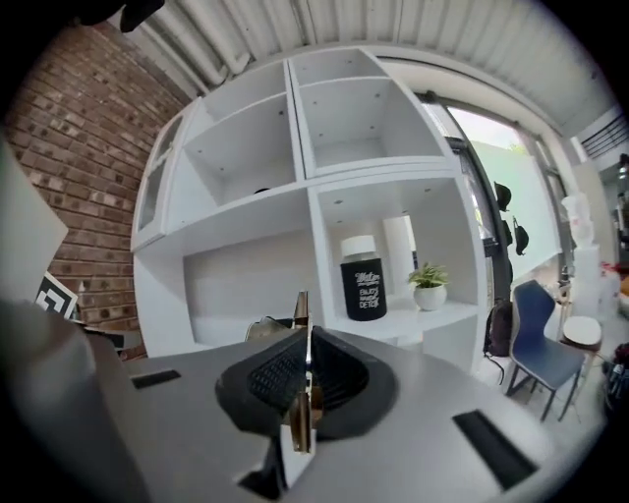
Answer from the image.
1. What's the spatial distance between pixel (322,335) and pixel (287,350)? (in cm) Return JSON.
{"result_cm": 2.6}
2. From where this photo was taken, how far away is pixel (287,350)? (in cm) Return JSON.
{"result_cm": 7.6}
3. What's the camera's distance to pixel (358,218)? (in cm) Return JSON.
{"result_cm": 38.7}
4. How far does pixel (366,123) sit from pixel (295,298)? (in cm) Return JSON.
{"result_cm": 67.4}
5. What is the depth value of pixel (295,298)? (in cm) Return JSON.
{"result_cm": 54.2}
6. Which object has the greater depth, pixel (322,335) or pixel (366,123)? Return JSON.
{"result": "pixel (366,123)"}
